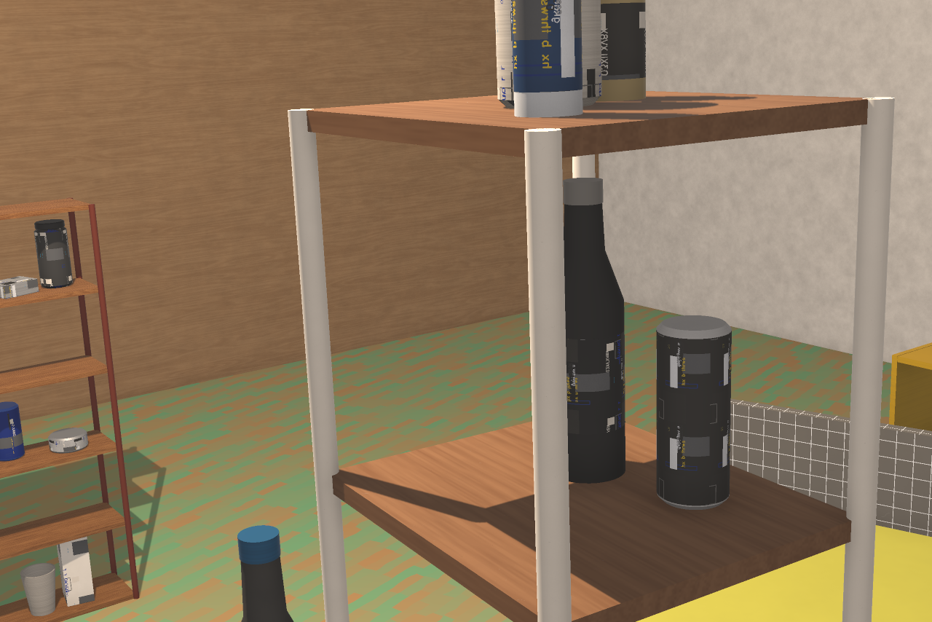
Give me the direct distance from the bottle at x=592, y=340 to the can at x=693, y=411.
97 mm
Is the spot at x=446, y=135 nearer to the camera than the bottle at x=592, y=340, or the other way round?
The spot at x=446, y=135
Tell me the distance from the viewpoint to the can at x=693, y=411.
826 mm
